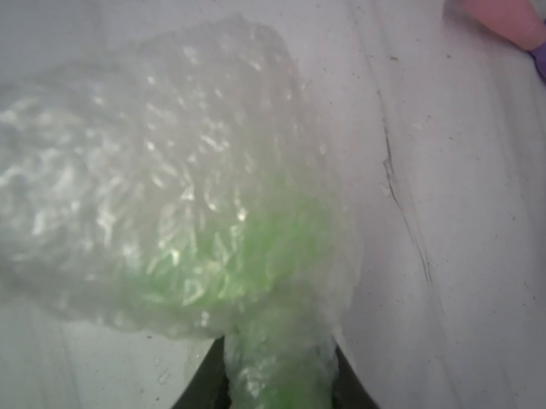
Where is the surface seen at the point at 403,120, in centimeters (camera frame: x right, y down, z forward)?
(9.8, -5.9, 17.2)

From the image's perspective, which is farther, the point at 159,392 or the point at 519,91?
the point at 519,91

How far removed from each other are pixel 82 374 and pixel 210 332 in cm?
7.3

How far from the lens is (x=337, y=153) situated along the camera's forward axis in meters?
0.16

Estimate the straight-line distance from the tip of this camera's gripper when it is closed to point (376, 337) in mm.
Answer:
108

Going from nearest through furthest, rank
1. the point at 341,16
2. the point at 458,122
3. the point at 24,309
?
1. the point at 24,309
2. the point at 341,16
3. the point at 458,122

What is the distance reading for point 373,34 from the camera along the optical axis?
16.7 centimetres

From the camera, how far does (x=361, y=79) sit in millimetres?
164

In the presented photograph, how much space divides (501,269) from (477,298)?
0.03 metres

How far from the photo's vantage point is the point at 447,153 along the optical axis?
0.593 ft

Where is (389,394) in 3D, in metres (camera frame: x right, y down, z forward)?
(0.083, 0.126, 0.167)

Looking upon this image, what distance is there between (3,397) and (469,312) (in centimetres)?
29.9

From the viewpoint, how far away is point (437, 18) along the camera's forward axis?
180 millimetres

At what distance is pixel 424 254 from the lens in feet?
0.57

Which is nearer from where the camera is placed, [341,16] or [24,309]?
[24,309]

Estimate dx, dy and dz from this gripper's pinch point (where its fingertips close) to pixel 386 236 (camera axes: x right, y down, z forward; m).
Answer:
(0.082, -0.028, 0.071)

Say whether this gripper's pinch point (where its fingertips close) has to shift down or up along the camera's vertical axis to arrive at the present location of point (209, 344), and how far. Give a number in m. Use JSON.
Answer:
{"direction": "down", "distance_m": 0.028}

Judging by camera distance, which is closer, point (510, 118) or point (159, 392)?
point (159, 392)

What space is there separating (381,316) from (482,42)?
224mm

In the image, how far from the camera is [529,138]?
20.1 centimetres

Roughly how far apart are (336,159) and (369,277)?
8.1cm

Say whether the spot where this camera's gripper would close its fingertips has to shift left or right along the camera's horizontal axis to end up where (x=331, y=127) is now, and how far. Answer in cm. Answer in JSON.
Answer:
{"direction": "right", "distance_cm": 4.0}

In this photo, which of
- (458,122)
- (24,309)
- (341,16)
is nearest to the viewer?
(24,309)

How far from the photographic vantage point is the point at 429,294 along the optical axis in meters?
0.17

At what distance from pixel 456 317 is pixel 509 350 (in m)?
0.06

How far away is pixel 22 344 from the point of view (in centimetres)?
11.8

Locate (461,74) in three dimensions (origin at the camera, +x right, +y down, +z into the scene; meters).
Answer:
(0.152, -0.098, 0.185)
